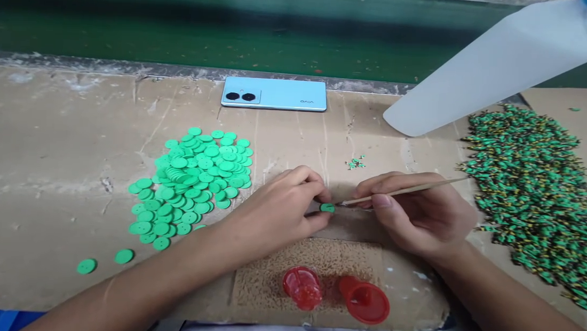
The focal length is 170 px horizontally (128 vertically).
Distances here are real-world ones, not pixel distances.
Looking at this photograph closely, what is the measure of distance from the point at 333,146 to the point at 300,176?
101 mm

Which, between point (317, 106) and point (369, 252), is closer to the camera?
point (369, 252)

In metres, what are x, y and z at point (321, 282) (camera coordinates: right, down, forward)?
(0.030, 0.167, 0.184)

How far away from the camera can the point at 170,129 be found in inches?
8.72

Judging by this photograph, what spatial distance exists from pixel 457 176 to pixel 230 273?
0.342 m

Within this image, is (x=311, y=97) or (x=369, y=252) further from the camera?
(x=311, y=97)

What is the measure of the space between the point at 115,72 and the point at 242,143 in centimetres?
27.0

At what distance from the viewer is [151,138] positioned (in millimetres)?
214

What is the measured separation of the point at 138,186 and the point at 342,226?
0.261 m

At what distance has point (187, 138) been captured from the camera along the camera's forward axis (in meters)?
0.216

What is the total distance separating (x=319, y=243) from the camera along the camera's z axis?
199mm

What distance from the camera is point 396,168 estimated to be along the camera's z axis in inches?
10.05

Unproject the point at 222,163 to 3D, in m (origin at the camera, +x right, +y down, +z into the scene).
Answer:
(-0.090, -0.003, 0.203)

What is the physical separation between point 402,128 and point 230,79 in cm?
28.4

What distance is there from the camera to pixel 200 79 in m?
0.256

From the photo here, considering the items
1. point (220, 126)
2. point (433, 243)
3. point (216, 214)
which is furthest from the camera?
point (220, 126)

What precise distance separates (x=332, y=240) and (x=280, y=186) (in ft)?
0.371

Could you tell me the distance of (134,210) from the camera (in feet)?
0.584

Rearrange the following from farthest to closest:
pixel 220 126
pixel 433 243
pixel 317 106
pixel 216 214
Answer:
pixel 317 106 > pixel 220 126 > pixel 216 214 > pixel 433 243

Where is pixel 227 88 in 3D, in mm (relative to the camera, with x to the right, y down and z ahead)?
(-103, -158, 251)

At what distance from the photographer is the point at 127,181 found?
189mm

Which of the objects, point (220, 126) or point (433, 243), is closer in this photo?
point (433, 243)

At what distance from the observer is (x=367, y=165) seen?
0.250 m
